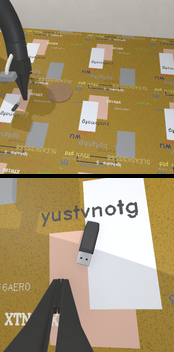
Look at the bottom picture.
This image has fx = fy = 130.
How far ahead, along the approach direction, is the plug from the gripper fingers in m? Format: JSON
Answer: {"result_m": 0.009}
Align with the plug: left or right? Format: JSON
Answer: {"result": "right"}
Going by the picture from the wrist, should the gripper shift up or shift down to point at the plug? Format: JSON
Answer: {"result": "up"}
